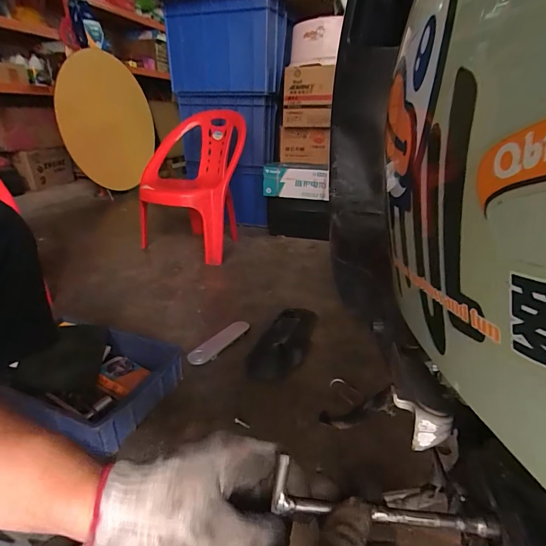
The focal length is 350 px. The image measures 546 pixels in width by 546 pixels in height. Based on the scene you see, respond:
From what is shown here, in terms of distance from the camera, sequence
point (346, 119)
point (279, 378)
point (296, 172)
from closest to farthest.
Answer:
1. point (279, 378)
2. point (346, 119)
3. point (296, 172)

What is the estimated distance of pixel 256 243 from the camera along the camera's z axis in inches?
66.10

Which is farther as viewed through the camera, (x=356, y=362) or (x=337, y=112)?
(x=337, y=112)

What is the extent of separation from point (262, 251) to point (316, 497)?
1360mm

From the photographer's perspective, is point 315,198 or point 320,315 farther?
point 315,198

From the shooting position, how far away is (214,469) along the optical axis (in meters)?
0.24

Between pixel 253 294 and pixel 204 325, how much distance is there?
238mm

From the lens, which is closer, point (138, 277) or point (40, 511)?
point (40, 511)

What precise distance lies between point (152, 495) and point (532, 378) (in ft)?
0.72

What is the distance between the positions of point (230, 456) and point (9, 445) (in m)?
0.14

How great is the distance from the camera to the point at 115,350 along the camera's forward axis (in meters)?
0.80

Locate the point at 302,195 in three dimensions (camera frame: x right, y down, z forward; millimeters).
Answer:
(135, -355, 1619)

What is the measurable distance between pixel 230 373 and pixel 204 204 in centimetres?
74.6

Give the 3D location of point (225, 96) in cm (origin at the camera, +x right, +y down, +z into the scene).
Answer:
(-22.1, -82.9, 165.3)

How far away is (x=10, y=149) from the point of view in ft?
7.34

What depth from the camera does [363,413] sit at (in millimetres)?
584

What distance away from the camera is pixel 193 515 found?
21.5 centimetres

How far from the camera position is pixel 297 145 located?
5.670ft

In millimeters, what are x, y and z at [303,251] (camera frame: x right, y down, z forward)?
(142, -99, 1634)

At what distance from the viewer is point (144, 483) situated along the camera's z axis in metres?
0.23

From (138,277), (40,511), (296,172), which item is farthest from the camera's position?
(296,172)

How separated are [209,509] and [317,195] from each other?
1.48m

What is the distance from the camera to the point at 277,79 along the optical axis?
1.64m
